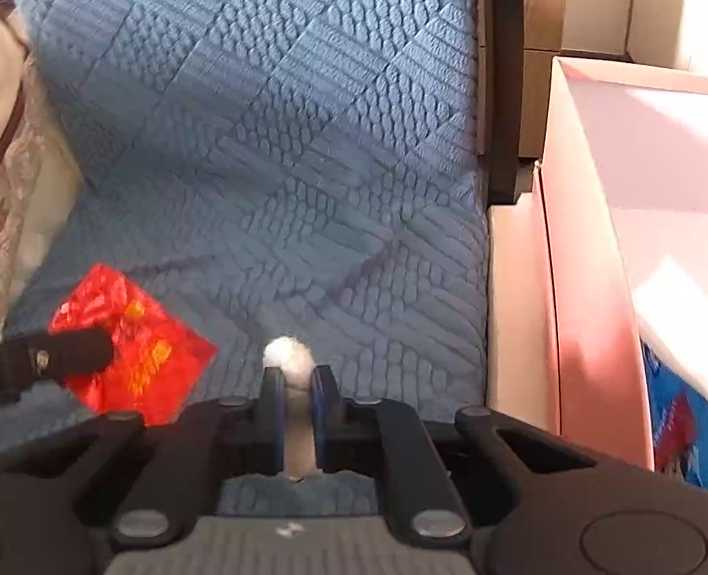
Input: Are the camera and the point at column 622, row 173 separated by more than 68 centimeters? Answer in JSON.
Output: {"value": false}
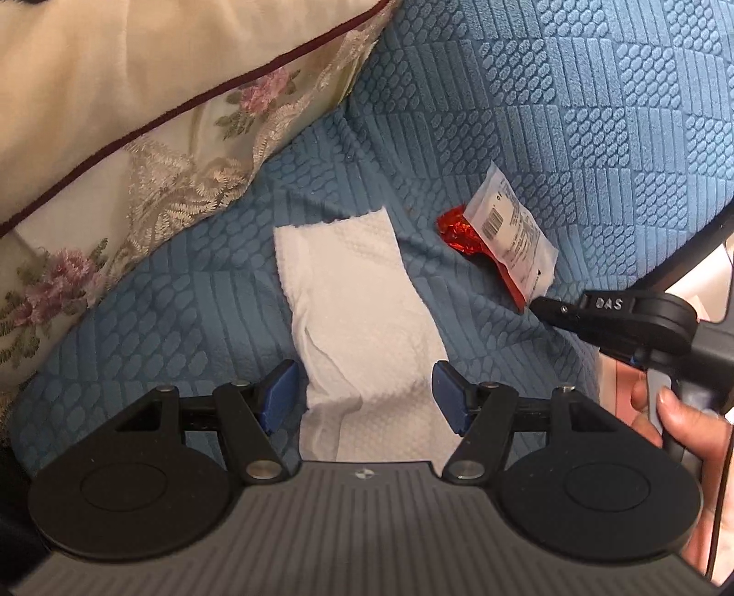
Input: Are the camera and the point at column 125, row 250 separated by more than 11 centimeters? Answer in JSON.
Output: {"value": true}
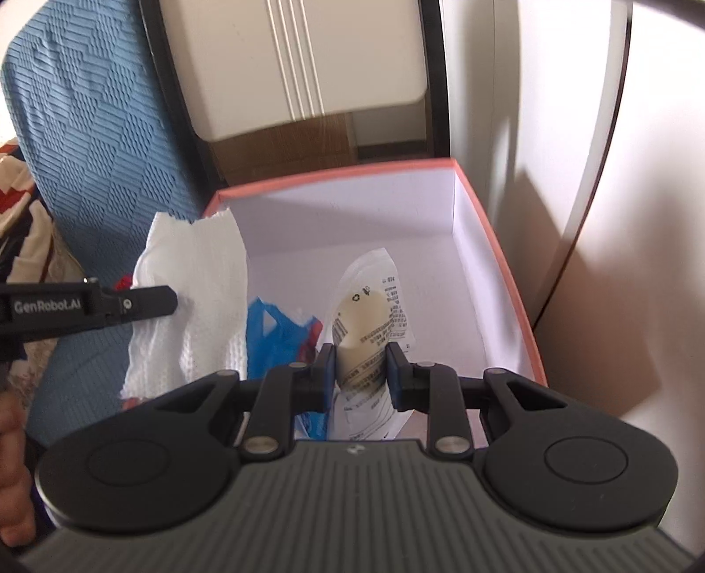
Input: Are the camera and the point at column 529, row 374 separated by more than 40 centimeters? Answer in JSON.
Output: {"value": false}
